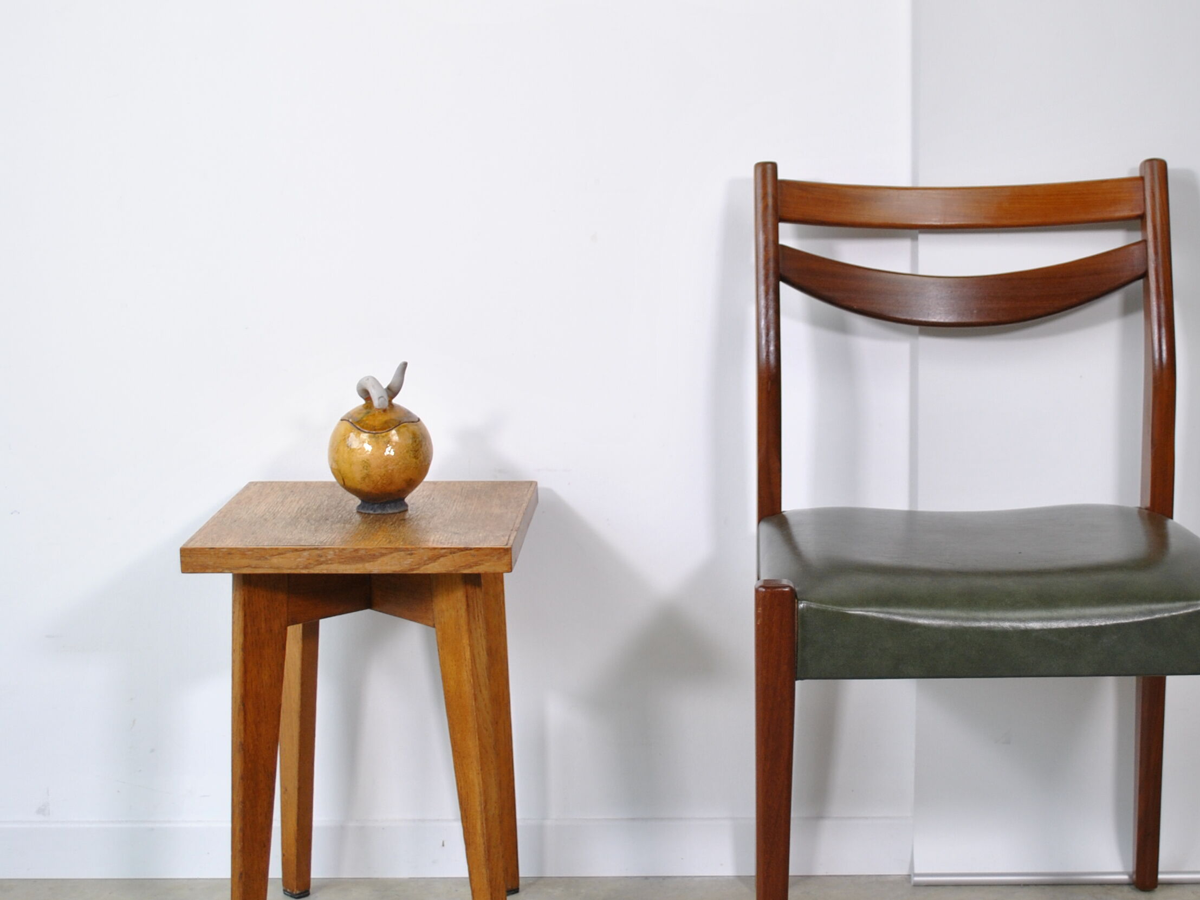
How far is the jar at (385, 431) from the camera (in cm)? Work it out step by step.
Edges: (402, 362), (402, 511)
True span ≈ 15.7 cm
Apparent span = 511 − 362 = 149 px
Focal length ≈ 2100 px
Depth = focal length × true span / apparent span = 2100 × 15.7 / 149 = 221.3 cm
